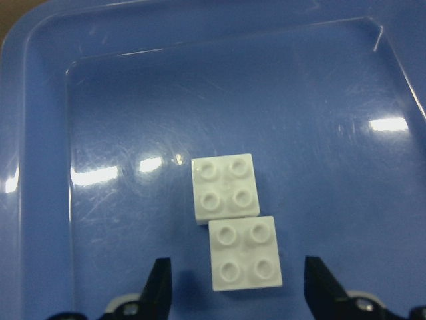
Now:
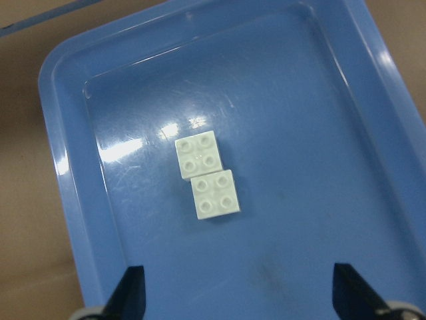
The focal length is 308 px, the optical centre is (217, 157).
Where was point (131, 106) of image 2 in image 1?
[131, 105]
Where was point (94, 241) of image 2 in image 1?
[32, 304]
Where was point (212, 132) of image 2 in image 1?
[249, 156]
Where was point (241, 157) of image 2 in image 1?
[281, 200]
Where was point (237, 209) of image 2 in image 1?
[280, 283]
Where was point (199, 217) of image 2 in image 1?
[216, 287]
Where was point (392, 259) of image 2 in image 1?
out of view
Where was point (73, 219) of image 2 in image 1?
[3, 262]
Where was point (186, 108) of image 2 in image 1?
[211, 120]
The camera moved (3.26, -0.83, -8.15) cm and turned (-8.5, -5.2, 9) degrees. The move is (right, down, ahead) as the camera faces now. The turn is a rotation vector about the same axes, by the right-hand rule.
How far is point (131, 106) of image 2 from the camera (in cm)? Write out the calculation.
Match in image 1: (131, 105)
Lens distortion: small
Corrected for the turn = (131, 105) rotated by (8.5, 5.2, -9) degrees = (147, 71)
Parallax in y = 71 - 106 = -35 px
Pixels from centre = 71 - 157 = -86 px
Depth = (focal length * move down - pixels from centre * move ahead) / parallax = (308 * (-0.83) - (-86) * (-8.15)) / (-35) = (-255.64 - 700.9) / (-35) = -956.54 / (-35) = 27.3 cm
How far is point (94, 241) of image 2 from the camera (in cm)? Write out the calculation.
Match in image 1: (32, 304)
Lens distortion: small
Corrected for the turn = (32, 304) rotated by (8.5, 5.2, -9) degrees = (97, 268)
Parallax in y = 268 - 241 = 27 px
Pixels from centre = 268 - 157 = 111 px
Depth = (focal length * move down - pixels from centre * move ahead) / parallax = (308 * (-0.83) - 111 * (-8.15)) / 27 = (-255.64 - (-904.65)) / 27 = 649.01 / 27 = 24.0 cm
